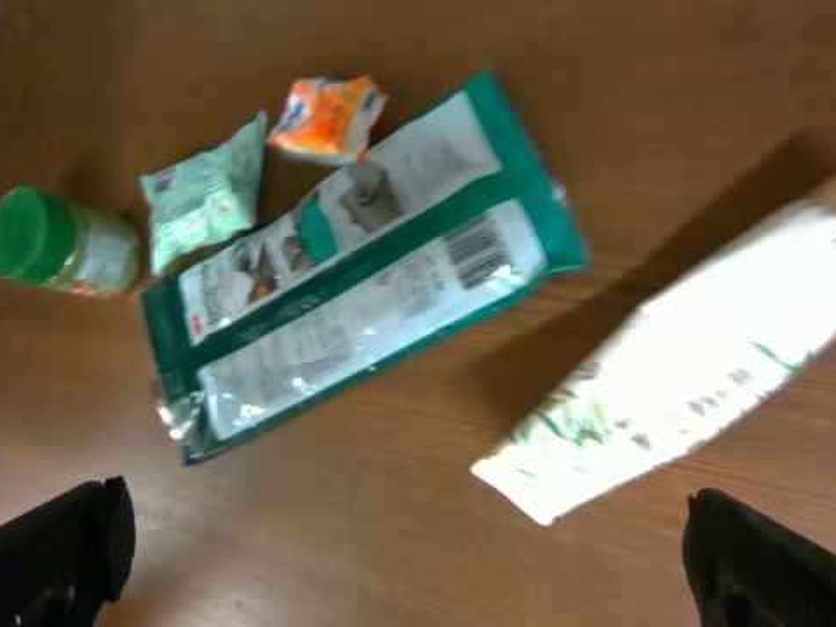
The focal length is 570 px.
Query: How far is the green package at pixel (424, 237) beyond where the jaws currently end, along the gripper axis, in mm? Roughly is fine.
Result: 248 mm.
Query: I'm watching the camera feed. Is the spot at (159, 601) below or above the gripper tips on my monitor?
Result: Below.
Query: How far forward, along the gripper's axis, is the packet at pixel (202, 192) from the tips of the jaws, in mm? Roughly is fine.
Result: 314 mm.
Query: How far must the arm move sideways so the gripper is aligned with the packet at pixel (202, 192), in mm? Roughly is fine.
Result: Left 134 mm.
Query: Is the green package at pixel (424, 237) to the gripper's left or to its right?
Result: Right.
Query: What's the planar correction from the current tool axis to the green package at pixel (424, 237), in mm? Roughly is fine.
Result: Right 16 mm and down 27 mm.
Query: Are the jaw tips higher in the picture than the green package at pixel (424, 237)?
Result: No.
